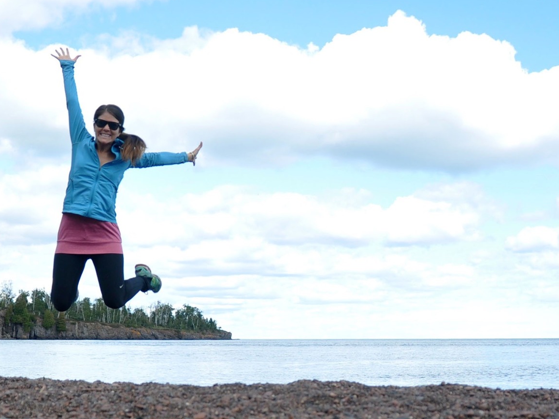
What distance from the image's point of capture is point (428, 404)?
6.91 m

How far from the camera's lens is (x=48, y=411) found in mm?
6984

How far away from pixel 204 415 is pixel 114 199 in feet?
9.59

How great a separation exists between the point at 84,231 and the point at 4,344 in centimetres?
6285

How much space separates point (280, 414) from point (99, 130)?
12.4ft

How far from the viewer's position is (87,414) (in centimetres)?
671

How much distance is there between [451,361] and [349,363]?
4.68 metres

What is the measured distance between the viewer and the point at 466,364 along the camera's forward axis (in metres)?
24.6

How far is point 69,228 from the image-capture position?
320 inches

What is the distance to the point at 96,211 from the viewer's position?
8.01 metres

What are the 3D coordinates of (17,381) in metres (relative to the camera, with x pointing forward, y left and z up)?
(9.73, 3.61, -2.37)

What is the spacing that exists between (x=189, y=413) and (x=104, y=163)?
309 centimetres

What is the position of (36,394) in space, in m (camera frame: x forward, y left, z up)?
(8.05, 2.77, -2.12)

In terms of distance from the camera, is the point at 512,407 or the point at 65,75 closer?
the point at 512,407

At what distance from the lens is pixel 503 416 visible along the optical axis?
608 centimetres

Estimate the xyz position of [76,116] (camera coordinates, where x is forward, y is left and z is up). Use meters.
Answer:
(8.20, 2.27, 1.03)

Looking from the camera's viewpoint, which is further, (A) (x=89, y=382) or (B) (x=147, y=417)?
(A) (x=89, y=382)

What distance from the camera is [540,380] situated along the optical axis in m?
14.6

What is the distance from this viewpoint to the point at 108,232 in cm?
818

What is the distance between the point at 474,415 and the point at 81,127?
5224mm
